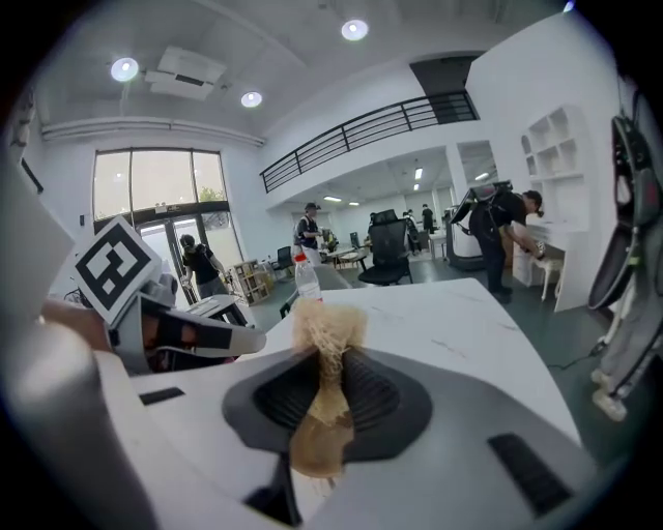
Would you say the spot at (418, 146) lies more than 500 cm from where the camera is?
no

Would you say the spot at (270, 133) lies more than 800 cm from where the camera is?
no

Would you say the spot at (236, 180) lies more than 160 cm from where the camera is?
yes

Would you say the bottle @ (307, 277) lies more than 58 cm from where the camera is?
no

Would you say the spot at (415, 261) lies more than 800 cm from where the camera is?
no

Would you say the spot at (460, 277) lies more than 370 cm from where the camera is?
no

